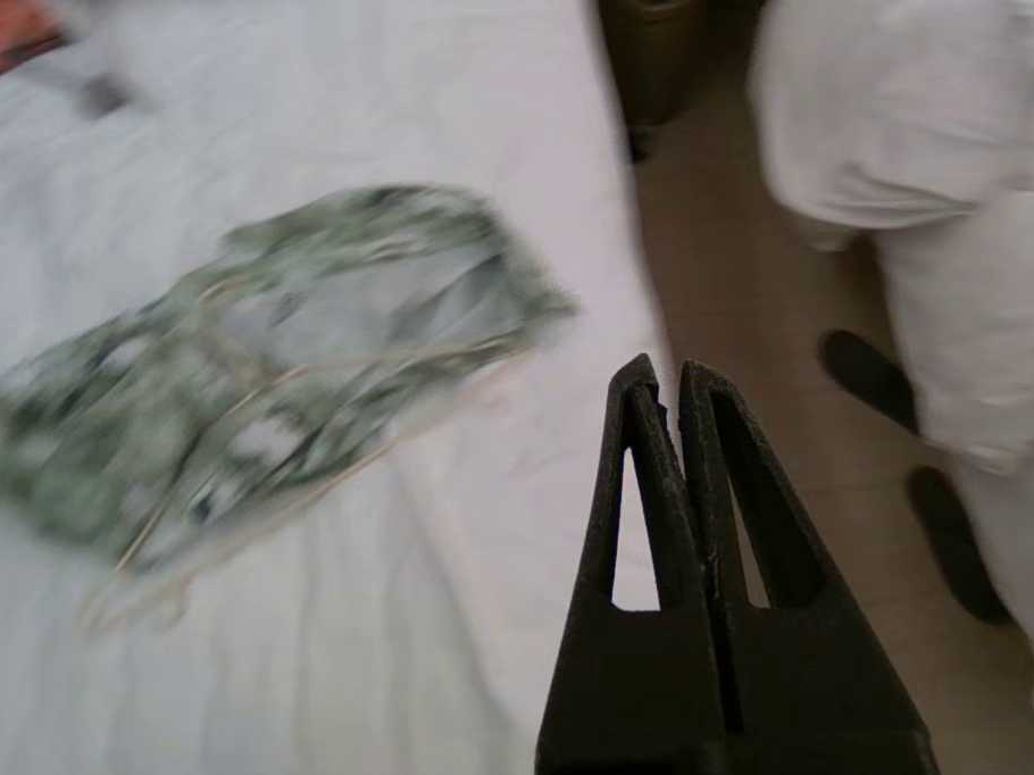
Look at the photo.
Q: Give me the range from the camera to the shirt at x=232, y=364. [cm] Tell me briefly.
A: The depth of the shirt at x=232, y=364 is 62.0 centimetres.
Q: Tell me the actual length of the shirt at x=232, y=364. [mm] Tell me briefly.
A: The physical length of the shirt at x=232, y=364 comes to roughly 462 millimetres.
